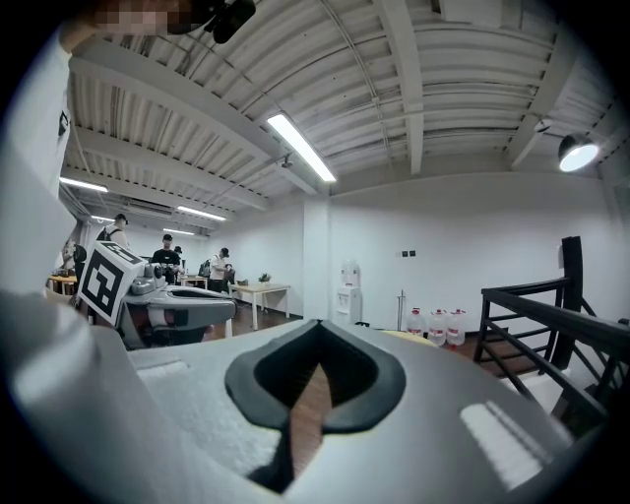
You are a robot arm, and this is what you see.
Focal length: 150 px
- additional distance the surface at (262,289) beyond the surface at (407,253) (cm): 42
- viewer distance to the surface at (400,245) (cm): 214
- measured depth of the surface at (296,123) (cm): 149
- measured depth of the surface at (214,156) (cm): 184
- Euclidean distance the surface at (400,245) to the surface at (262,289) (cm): 243
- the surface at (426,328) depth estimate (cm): 176
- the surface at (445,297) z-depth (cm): 172
